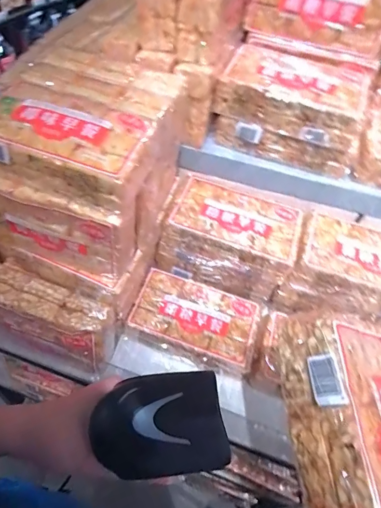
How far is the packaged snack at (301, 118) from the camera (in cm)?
65.9
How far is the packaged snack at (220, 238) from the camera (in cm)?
72.1
